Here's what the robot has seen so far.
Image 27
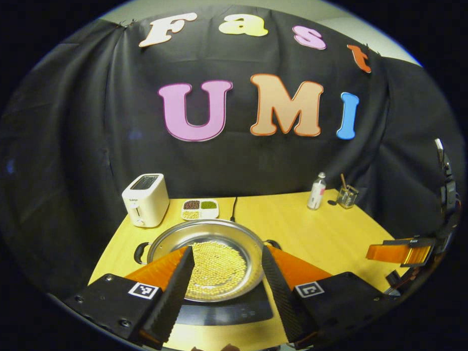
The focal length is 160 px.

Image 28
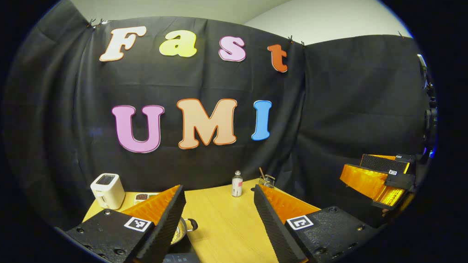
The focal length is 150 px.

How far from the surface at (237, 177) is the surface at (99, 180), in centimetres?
around 76.0cm
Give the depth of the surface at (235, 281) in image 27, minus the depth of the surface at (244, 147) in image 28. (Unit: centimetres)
-63.5cm
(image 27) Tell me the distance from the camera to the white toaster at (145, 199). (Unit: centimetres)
around 45.9cm
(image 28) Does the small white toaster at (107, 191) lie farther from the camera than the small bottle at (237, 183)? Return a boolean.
false
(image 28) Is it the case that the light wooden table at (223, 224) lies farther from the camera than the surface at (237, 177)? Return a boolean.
false
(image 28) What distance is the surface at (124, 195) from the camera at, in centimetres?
around 57.3cm
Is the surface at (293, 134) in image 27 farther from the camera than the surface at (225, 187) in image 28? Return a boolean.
false
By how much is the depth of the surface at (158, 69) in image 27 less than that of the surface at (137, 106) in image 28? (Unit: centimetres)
15.5cm
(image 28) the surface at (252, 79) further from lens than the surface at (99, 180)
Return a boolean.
true
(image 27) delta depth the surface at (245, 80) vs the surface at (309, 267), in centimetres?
around 42.2cm
